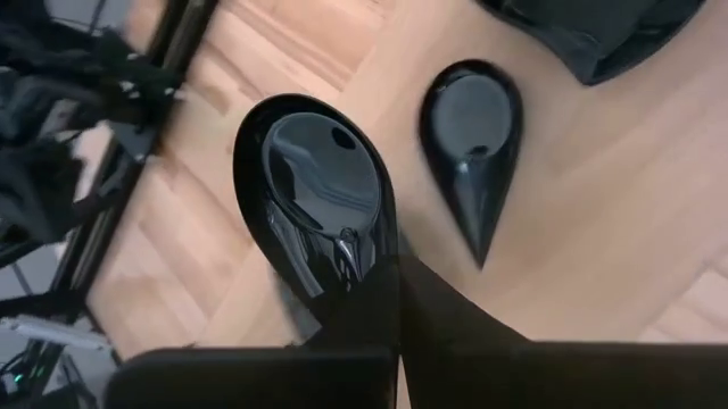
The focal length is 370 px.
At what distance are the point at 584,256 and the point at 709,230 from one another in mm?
45

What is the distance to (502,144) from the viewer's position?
16.9 cm

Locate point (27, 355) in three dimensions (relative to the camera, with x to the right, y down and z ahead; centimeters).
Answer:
(-61.8, 27.5, 67.9)

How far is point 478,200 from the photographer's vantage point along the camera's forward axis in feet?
0.552

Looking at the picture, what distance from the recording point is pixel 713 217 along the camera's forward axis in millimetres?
147

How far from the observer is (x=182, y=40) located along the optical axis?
0.501 meters

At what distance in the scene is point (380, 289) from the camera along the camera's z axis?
80 mm

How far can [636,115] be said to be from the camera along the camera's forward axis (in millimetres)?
159

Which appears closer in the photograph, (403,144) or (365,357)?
(365,357)

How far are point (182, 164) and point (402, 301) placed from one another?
51.0 centimetres

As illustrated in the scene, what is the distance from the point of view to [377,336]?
0.060 meters

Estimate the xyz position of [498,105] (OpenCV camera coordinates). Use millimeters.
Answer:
(65, -48, 174)

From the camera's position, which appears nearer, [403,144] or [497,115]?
[497,115]

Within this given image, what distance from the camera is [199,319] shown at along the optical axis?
49.9 cm

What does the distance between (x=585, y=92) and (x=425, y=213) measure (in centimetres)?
9.3

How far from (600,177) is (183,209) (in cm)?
49.9

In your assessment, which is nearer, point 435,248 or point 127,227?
point 435,248

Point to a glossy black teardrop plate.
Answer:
(316, 186)
